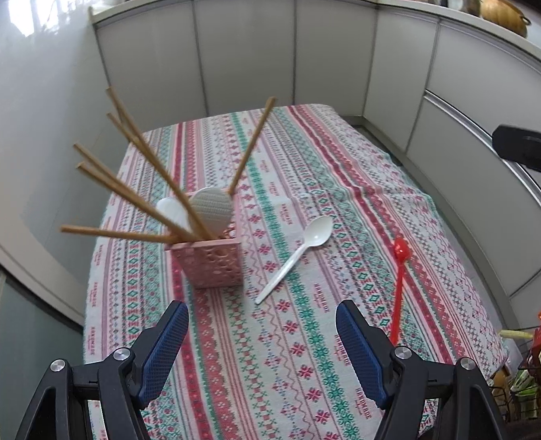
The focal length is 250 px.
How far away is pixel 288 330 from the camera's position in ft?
0.87

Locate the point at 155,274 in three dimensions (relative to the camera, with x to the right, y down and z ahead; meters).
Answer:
(-0.162, 0.074, 0.310)

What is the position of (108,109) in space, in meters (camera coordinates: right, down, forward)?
(-0.654, -0.472, 0.766)

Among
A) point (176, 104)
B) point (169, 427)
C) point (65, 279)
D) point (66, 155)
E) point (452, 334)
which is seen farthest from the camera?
point (176, 104)

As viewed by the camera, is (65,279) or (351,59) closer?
(65,279)

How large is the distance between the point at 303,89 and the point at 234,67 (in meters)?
0.34

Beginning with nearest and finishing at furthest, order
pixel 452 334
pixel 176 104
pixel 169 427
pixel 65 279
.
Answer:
1. pixel 169 427
2. pixel 452 334
3. pixel 65 279
4. pixel 176 104

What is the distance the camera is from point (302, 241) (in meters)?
0.35

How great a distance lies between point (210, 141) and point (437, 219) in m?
0.52

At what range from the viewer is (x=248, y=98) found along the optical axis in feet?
3.33

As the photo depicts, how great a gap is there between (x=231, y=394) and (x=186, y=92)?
107.3 cm

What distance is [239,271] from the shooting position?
27.7 centimetres

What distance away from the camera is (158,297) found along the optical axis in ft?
0.94

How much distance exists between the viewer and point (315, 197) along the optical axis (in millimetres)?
403

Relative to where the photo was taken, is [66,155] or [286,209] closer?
[286,209]

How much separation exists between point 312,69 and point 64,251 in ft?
3.82

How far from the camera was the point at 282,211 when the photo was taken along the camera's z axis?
1.270 feet

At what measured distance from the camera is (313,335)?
26.1 cm

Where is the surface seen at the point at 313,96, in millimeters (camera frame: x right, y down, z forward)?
(210, -608, 1075)

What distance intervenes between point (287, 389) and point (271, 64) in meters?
1.11

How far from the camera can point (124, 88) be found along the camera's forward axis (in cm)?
80.3

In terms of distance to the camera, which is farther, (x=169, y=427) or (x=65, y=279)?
(x=65, y=279)

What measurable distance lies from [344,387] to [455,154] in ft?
2.81
